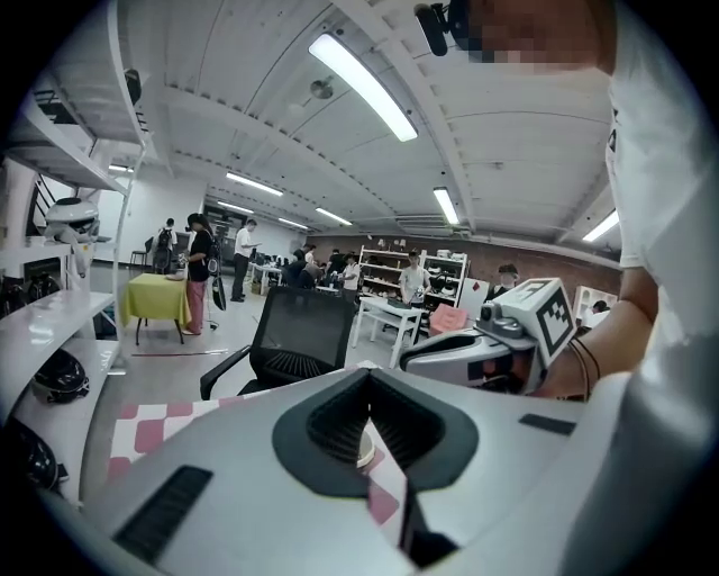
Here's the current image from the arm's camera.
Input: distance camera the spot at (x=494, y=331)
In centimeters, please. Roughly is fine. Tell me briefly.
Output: Looks like 16 cm.
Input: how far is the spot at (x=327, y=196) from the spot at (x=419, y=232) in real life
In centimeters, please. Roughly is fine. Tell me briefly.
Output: Around 259 cm, point to point.
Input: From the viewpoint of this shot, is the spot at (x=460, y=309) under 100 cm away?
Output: nope
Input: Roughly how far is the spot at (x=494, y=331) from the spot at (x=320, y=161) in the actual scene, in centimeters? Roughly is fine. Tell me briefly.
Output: They're about 328 cm apart.
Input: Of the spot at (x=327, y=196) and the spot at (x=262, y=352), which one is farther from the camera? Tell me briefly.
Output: The spot at (x=327, y=196) is farther.
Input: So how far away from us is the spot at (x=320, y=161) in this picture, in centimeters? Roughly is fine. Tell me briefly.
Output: Estimated at 245 cm.
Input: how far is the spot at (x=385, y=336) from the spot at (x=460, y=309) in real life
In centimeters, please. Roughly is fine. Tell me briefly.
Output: Estimated: 169 cm.
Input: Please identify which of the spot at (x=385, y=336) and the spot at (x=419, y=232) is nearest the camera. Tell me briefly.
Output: Should be the spot at (x=385, y=336).
